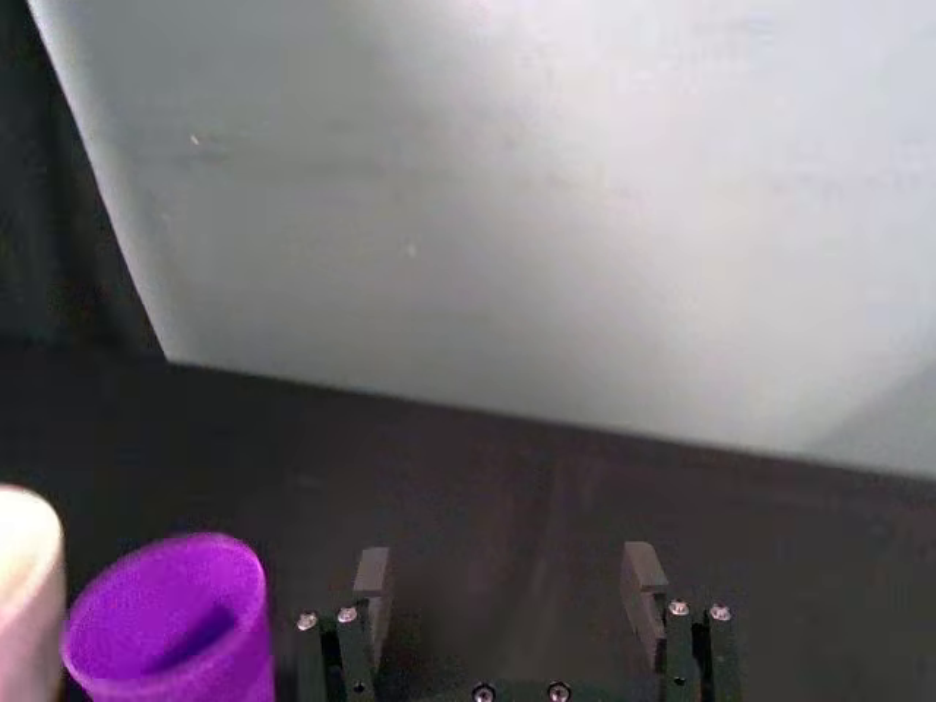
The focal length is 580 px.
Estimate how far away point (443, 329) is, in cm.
79.4
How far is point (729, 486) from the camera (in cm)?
37.3
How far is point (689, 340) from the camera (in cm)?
69.3
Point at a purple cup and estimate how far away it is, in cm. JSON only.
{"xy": [170, 625], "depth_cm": 23.3}
